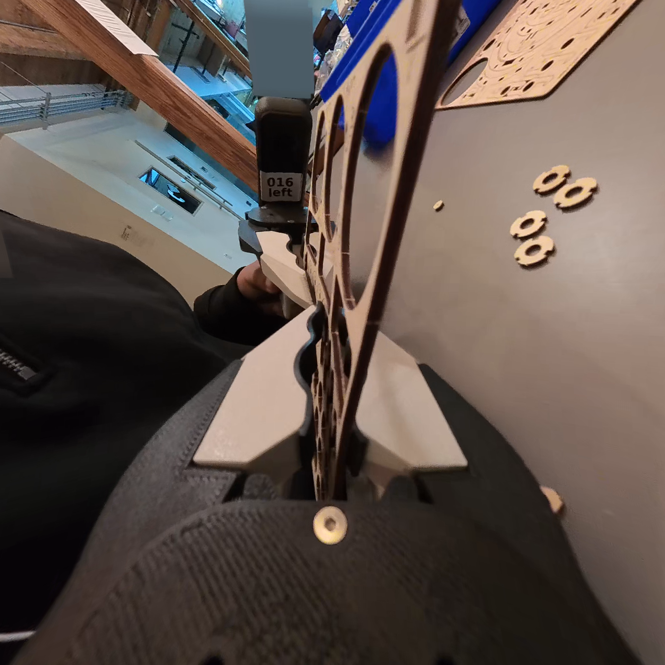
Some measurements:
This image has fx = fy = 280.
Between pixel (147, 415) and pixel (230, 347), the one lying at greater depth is pixel (230, 347).
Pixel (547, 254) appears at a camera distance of 0.143 m.
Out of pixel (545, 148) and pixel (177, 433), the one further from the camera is pixel (545, 148).
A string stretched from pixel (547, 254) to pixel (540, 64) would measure 0.192 m.
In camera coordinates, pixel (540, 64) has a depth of 0.218 m.
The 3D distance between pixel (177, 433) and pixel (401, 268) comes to 0.210 m.
